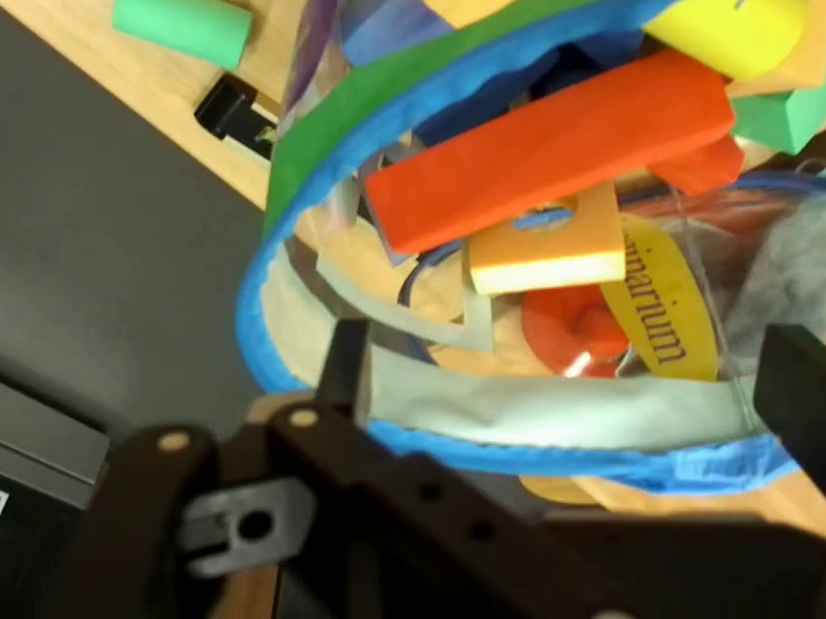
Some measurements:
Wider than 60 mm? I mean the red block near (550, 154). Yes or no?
no
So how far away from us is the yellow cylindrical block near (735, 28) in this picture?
263 mm
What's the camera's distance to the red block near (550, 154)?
296 mm
